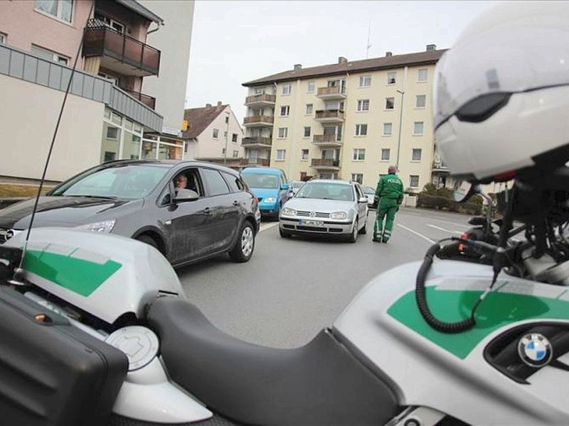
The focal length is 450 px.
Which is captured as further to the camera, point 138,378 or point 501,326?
point 138,378

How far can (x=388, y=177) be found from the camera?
11031mm

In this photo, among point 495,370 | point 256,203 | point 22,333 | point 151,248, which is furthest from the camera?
point 256,203

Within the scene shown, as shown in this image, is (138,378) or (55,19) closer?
(138,378)

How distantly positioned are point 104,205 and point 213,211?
1.83 metres

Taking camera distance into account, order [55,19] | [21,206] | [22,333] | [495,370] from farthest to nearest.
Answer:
[55,19] > [21,206] > [22,333] > [495,370]

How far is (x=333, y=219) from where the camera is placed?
10688 millimetres

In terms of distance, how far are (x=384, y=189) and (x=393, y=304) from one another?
10055 mm

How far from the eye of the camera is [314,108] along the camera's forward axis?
6088 cm

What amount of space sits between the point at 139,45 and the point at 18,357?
25.6 meters

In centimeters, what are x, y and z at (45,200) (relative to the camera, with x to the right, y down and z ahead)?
(-287, -15, 540)

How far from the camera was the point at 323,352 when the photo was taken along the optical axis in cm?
138

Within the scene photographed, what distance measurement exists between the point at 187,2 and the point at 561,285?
3506 cm

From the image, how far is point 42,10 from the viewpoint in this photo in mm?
20141

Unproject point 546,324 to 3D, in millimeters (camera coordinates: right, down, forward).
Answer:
(669, 286, 1150)

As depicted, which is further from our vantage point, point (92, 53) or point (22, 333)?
point (92, 53)

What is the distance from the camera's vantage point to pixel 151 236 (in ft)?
17.7

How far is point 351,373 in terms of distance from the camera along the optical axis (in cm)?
131

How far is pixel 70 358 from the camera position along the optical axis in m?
1.43

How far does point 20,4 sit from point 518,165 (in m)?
23.0

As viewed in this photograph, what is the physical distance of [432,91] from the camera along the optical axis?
4.25 feet

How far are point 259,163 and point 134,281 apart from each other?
65702 millimetres

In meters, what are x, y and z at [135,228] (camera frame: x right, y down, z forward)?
(-1.67, 0.18, 5.05)
